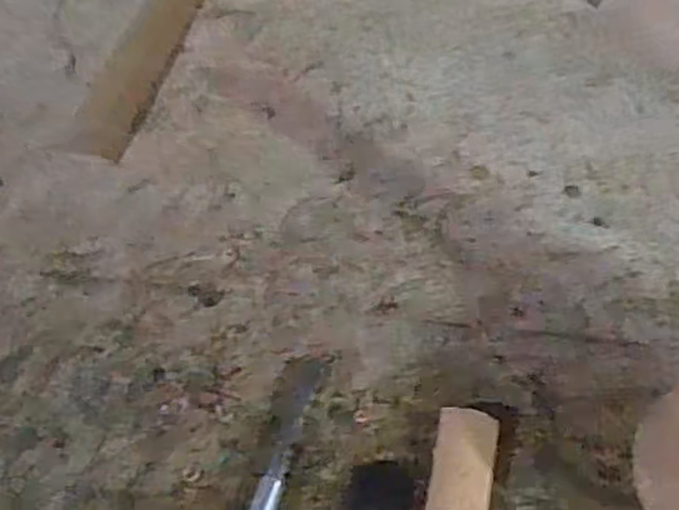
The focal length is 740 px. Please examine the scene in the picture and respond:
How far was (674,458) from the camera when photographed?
38.8 centimetres

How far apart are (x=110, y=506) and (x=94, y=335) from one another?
10.8cm

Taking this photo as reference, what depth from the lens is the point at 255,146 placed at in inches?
22.07

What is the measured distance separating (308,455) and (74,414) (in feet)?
0.43

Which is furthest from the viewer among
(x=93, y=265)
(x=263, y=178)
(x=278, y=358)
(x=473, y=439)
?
(x=263, y=178)

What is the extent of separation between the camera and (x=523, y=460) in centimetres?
40.1

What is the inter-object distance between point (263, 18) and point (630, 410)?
447 mm

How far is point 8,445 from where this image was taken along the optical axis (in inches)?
16.34

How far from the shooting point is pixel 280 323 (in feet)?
1.51

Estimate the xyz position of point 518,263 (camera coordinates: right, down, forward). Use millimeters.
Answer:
(120, 5, 487)

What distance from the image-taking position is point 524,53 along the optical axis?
62.9 centimetres

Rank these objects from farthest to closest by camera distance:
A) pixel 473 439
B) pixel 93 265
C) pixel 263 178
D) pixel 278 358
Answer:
pixel 263 178 > pixel 93 265 > pixel 278 358 > pixel 473 439

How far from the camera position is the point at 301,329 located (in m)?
0.46

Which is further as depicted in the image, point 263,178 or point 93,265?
point 263,178

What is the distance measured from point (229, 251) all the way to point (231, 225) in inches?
0.89

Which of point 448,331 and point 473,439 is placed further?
point 448,331

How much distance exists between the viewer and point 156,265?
48.7 centimetres

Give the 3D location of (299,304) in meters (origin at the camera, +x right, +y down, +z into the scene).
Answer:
(-0.024, 0.031, 0.470)

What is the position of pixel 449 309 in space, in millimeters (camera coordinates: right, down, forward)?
(70, 34, 465)

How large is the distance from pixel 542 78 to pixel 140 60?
330 millimetres

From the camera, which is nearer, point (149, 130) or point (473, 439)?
point (473, 439)

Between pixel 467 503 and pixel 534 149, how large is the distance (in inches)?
11.41

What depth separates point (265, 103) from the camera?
59.2cm
